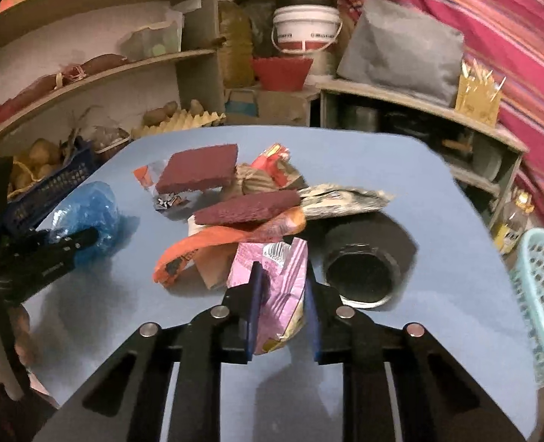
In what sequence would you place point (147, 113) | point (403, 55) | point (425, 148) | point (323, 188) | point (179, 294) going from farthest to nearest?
point (147, 113) → point (403, 55) → point (425, 148) → point (323, 188) → point (179, 294)

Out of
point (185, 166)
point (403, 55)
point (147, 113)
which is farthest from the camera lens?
point (147, 113)

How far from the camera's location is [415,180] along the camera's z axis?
1.000 feet

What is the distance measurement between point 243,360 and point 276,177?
21.3cm

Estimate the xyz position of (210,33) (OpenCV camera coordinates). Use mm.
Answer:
(-227, -661, 609)

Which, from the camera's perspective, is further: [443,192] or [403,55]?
[403,55]

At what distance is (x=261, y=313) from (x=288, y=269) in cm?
2.6

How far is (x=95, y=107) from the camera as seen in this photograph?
21.84 inches

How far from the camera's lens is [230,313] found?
3.06 inches

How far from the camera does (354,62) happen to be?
73.1 cm

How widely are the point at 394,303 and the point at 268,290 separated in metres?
0.12

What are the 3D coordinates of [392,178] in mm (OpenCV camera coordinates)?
(179, -62, 310)

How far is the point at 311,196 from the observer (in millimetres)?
204

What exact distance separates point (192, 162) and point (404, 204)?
262 mm

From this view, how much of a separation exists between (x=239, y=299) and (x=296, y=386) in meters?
0.09

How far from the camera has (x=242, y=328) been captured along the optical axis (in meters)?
0.07

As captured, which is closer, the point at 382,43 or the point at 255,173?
the point at 255,173

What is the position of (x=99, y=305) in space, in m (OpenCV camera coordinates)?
(-0.169, 0.084, 0.171)

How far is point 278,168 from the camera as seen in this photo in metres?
0.25

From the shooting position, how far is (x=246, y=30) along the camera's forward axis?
755 mm

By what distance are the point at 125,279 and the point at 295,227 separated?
6.99 inches

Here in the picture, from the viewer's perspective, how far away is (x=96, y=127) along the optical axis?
542 millimetres

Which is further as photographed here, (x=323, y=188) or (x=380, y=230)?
(x=323, y=188)
